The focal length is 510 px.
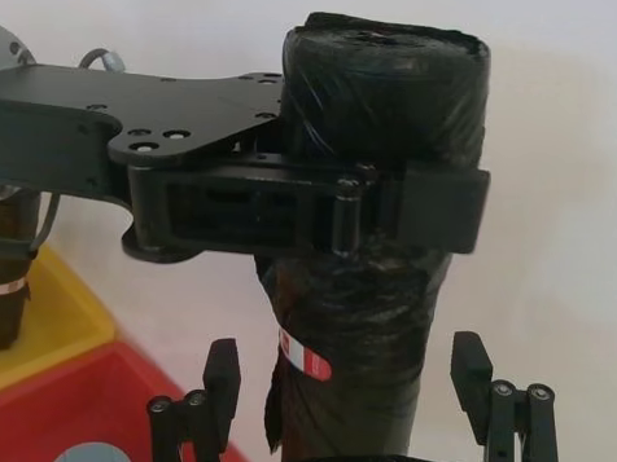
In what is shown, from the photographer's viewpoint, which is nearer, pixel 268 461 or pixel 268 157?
pixel 268 157

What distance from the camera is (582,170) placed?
0.688 ft

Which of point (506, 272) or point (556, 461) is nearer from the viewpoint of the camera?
point (556, 461)

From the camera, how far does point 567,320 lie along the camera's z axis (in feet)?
0.737

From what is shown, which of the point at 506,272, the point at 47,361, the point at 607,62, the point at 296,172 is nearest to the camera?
the point at 296,172

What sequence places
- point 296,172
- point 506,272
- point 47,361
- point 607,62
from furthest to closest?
point 47,361
point 506,272
point 607,62
point 296,172

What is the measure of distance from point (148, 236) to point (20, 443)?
1.081 feet

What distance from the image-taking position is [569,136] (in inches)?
8.25

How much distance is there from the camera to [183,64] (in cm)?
31.1

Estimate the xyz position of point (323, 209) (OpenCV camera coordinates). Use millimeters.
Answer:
(3, -5, 106)

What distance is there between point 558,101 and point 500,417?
137 millimetres

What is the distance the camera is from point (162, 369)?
391 millimetres

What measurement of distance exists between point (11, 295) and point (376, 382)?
1.123ft

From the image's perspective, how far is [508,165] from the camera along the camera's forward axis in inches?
8.85

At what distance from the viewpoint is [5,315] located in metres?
0.389

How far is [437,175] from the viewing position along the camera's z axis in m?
0.108

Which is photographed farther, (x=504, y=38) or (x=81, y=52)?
(x=81, y=52)

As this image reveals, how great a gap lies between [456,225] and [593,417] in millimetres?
173

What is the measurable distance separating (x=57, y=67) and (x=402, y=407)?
152 millimetres

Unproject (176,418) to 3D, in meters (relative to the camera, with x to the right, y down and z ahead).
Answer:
(-0.036, 0.052, 0.141)

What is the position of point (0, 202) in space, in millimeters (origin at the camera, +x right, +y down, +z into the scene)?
(-197, -18, 330)

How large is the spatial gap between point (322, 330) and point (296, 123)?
54mm

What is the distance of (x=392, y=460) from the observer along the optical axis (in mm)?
111
